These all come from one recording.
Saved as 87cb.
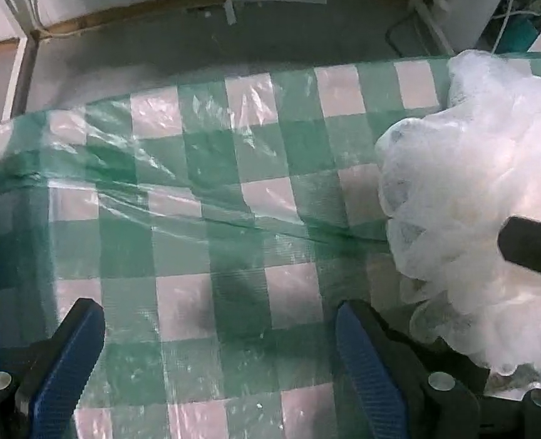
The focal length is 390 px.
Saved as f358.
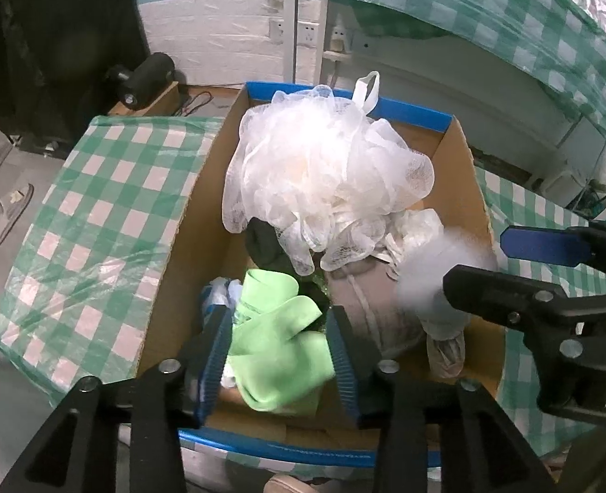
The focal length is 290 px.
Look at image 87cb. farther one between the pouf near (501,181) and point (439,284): point (439,284)
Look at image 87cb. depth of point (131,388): 17.4 centimetres
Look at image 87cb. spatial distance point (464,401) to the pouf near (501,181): 10.7 centimetres
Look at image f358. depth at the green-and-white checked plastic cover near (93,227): 28.8 centimetres
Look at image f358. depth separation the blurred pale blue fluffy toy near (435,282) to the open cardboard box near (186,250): 3.3 centimetres
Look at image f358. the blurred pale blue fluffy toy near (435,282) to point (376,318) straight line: 7.5 centimetres
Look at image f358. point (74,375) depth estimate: 20.7 centimetres
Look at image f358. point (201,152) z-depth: 34.3 centimetres
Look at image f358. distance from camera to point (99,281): 26.3 centimetres
